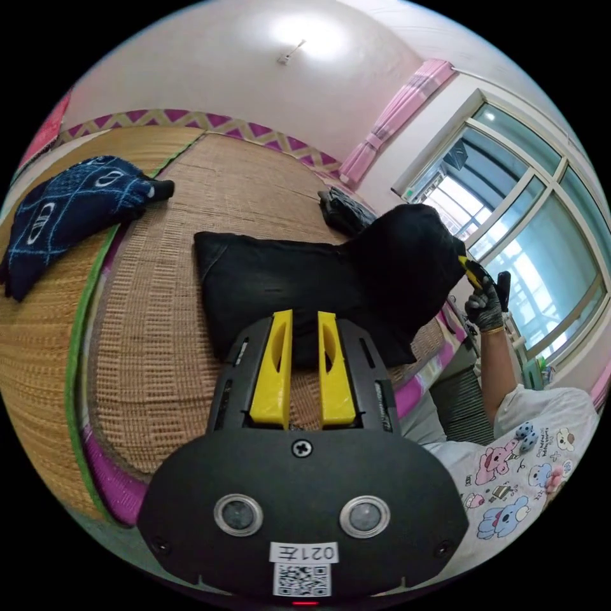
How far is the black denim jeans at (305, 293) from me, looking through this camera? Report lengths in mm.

321 mm or so.

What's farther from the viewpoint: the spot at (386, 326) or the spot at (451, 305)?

The spot at (451, 305) sits farther back.

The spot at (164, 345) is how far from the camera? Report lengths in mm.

173 mm, roughly.

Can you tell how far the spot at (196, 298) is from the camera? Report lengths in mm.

Maybe 233 mm.

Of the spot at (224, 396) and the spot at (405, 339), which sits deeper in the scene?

The spot at (405, 339) is more distant.

